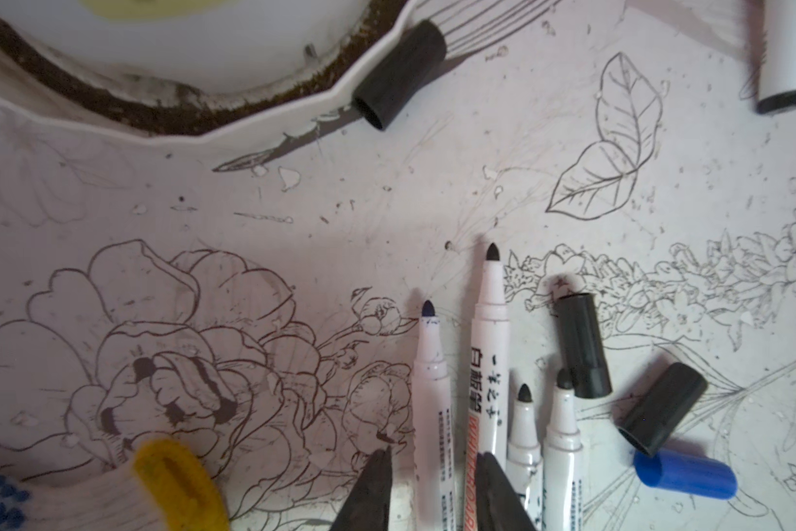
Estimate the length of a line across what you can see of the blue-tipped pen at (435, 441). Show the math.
Real span: about 1.4 cm
Edges: (413, 442), (454, 441)
Apparent span = sqrt((454 - 413)^2 + (442 - 441)^2) = 41 px
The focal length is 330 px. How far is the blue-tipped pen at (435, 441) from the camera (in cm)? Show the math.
Depth = focal length * real span / apparent span = 330 * 1.4 / 41 = 11.3 cm
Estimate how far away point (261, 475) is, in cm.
11.3
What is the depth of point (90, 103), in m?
0.102
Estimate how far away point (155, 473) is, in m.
0.098
